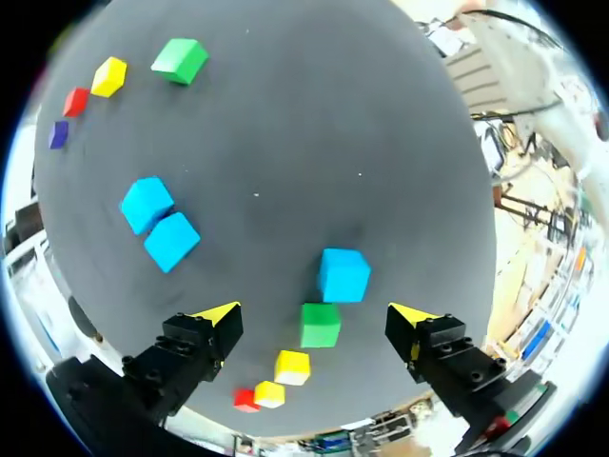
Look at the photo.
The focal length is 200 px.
Question: How far away does the lone blue cube located at (342, 274) sit from the point where this was shot, in millimeters? Digits only.
Answer: 133

Question: How far is the surface at (361, 173) to the lone blue cube located at (342, 274), in millimeters? Digits only.
Answer: 75

Question: 93 millimetres: is the surface at (250, 299) farther than that from the camera? True or false?
Answer: True.

Question: Let me know the depth of the surface at (187, 320). Give it in millimeters. Digits only.
Answer: 67

